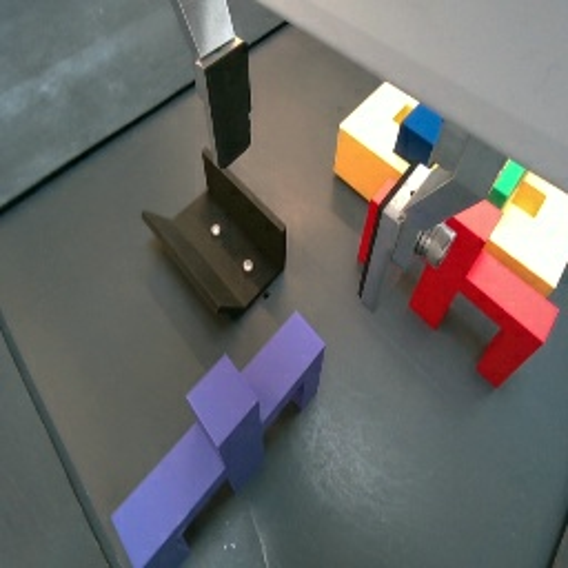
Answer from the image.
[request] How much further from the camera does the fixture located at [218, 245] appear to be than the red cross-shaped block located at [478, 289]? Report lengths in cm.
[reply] 9.3 centimeters.
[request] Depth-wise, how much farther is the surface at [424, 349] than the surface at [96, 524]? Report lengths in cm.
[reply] 6.2 centimeters.
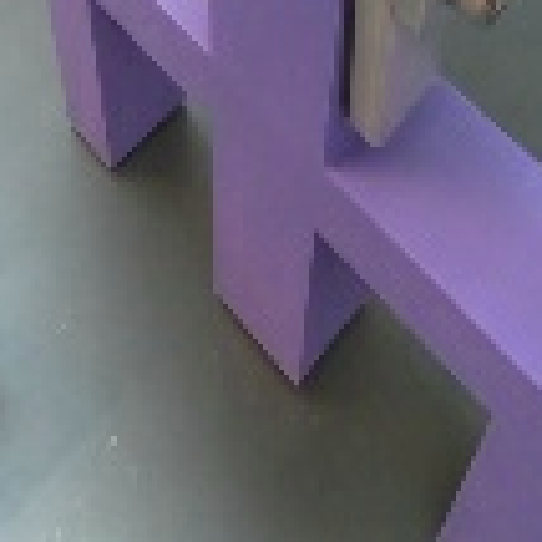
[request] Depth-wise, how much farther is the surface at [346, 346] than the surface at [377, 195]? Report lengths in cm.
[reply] 7.0 centimeters.
